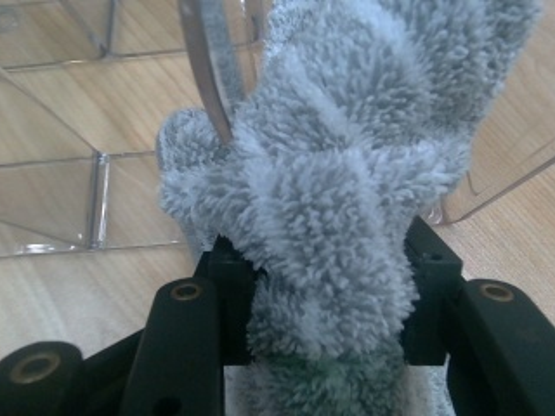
Euclidean distance point (446,290) to the fluffy grey microfibre cloth at (333,200): 1 in
Euclidean distance point (77,70) to point (337,385): 8 in
Euclidean distance point (146,52) to point (515,273): 8 in
depth at the fluffy grey microfibre cloth at (333,200): 3 in
point (77,70)/point (446,290) farther from lens: Point (77,70)
point (333,66) depth estimate: 3 in
